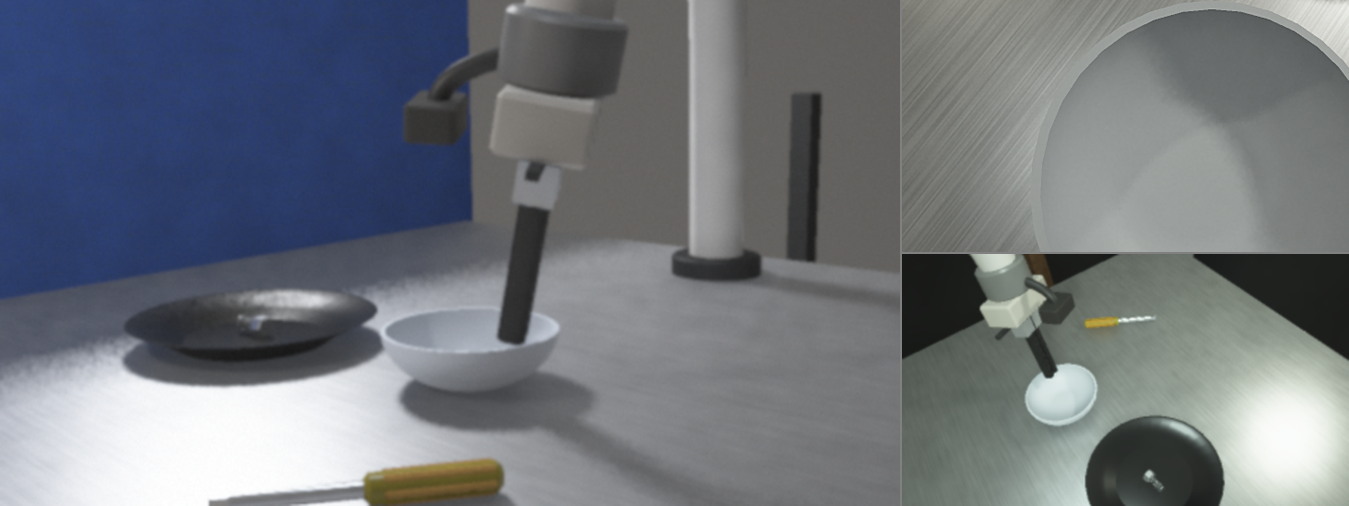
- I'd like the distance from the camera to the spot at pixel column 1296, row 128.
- 166 mm
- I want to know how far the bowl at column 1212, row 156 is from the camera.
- 170 mm
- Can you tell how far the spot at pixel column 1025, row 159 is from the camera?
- 166 mm
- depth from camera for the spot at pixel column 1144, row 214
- 165 mm
